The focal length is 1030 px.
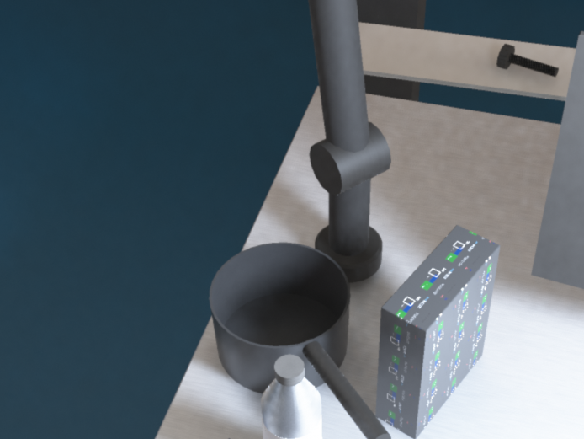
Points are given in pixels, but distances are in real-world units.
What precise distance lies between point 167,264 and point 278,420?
4.798 ft

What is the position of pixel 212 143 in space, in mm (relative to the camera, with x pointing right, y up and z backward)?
(-216, 206, -2799)

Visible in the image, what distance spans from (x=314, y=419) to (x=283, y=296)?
1.047 ft

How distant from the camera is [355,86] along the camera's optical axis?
47.11 inches

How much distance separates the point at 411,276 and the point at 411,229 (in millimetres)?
336

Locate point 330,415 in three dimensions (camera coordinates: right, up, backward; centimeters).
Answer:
(4.5, -23.3, -122.5)

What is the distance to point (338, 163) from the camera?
1.234m

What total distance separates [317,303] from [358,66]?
1.083 feet

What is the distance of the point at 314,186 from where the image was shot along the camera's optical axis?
1514 millimetres

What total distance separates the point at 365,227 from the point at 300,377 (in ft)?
1.176

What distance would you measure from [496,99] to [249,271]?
69.18 inches

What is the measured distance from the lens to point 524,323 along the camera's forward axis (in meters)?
1.319

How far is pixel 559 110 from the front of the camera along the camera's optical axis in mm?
2861

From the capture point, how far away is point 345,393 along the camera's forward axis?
1112 millimetres

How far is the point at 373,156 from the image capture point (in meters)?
1.254

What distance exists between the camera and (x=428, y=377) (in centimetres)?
113.7

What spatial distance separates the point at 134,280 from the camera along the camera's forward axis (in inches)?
96.27

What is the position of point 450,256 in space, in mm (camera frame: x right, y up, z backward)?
(174, -41, -1135)
